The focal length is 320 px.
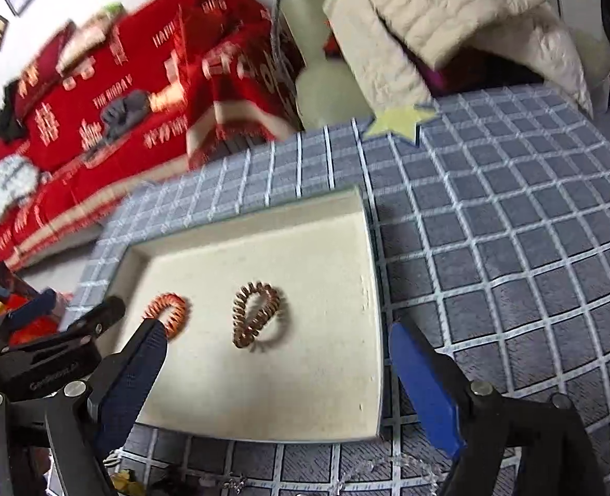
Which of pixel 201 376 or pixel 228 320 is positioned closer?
pixel 201 376

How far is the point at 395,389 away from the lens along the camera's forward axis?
0.633 feet

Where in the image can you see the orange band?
[168, 312]

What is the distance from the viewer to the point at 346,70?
2.184 feet

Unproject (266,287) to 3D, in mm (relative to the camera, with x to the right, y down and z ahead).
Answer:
(-32, 33, 268)

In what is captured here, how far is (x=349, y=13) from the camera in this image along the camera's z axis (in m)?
0.59

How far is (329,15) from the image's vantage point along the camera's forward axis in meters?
0.67

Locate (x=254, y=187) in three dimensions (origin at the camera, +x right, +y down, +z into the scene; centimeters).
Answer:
(-6.3, -7.6, 39.4)

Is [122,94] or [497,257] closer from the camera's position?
[497,257]

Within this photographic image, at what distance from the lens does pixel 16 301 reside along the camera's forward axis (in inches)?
16.78

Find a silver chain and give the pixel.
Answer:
(368, 481)

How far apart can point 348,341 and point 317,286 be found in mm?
59

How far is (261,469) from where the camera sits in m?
0.18

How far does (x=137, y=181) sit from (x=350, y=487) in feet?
3.94

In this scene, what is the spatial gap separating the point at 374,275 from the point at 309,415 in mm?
107

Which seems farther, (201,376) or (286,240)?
(286,240)

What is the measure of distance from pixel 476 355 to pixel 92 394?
0.697 ft

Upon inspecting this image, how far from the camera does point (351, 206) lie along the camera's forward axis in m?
0.30

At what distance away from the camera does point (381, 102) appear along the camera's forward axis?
0.55m

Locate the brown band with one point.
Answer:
(256, 314)
